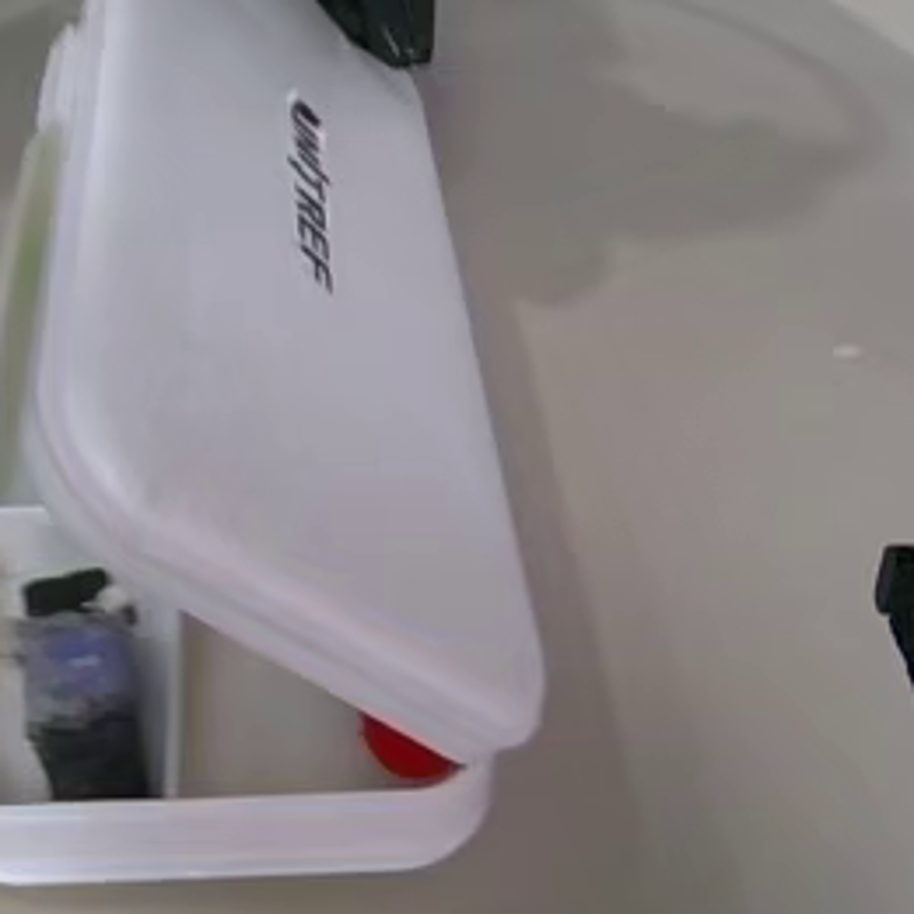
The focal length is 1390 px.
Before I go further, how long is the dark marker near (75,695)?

3.6 cm end to end.

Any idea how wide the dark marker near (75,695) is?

About 1.8 cm, judging by the image.

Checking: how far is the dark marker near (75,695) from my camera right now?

That's 21.1 cm.

